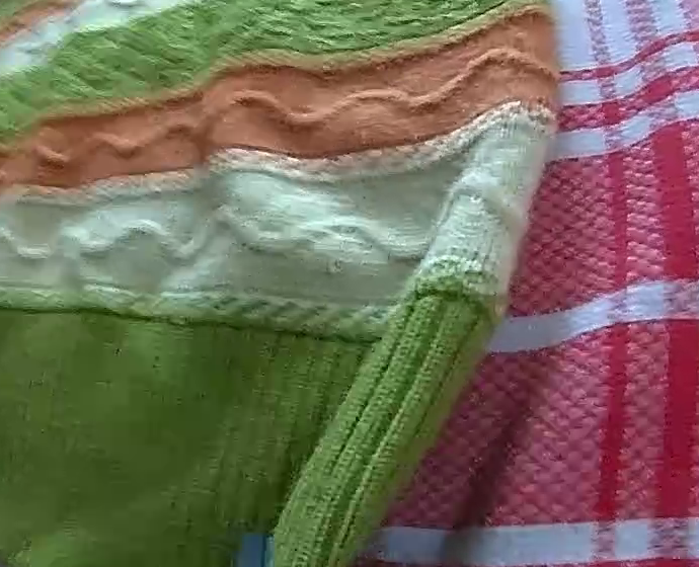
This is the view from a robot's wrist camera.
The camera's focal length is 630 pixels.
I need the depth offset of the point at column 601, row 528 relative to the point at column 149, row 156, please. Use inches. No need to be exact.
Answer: -3in.
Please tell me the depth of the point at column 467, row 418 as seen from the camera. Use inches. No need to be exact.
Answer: 5in.
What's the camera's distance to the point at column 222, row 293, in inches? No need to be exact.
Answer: 5in.
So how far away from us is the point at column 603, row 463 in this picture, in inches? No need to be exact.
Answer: 4in.
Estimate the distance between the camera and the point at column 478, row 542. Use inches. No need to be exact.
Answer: 4in.
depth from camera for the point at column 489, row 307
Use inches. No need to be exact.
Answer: 4in.
